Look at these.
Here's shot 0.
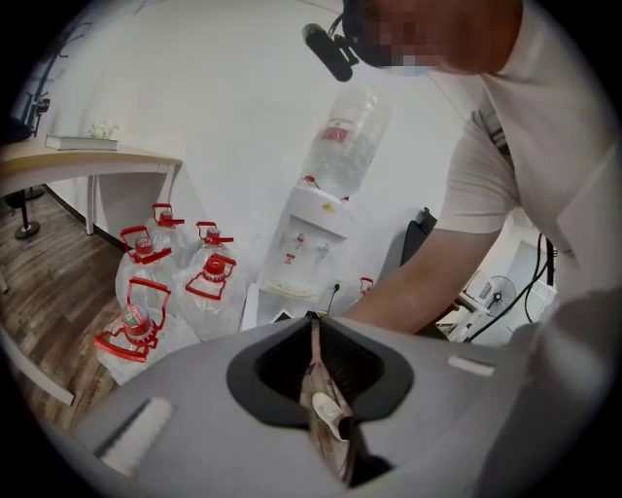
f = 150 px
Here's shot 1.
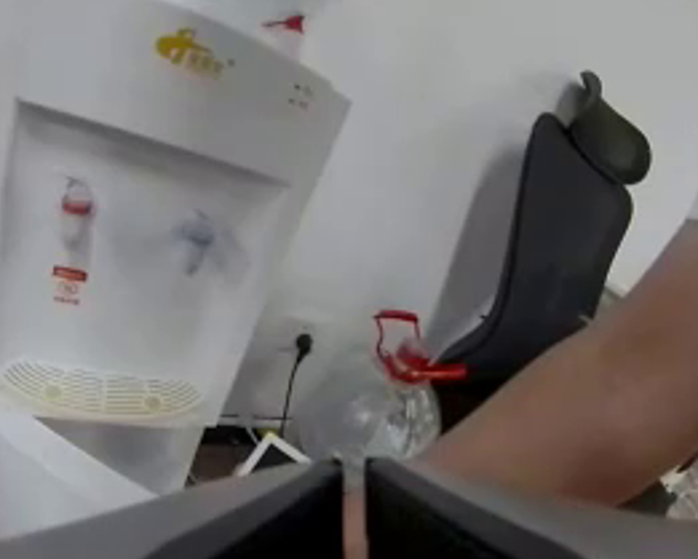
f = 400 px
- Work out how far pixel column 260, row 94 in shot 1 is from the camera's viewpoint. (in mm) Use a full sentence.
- In camera coordinates, pixel column 260, row 94 in shot 1 has a depth of 315 mm.
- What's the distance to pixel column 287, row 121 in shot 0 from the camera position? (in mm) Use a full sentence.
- Along the camera's viewing axis, pixel column 287, row 121 in shot 0 is 603 mm out.
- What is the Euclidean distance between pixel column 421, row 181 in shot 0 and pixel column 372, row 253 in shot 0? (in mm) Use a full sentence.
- A straight line from pixel column 421, row 181 in shot 0 to pixel column 372, row 253 in shot 0 would be 633 mm long.
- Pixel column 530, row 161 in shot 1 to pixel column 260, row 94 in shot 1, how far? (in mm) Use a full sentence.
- In the real scene, pixel column 530, row 161 in shot 1 and pixel column 260, row 94 in shot 1 are separated by 588 mm, point to point.
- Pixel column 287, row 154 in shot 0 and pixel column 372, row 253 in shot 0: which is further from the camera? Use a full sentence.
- Of pixel column 287, row 154 in shot 0 and pixel column 372, row 253 in shot 0, the one farther from the camera is pixel column 372, row 253 in shot 0.
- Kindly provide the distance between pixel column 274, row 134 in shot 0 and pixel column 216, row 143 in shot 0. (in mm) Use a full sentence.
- Pixel column 216, row 143 in shot 0 lies at a distance from pixel column 274, row 134 in shot 0 of about 308 mm.
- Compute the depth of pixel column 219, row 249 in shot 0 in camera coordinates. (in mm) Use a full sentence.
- Pixel column 219, row 249 in shot 0 sits 609 mm from the camera.
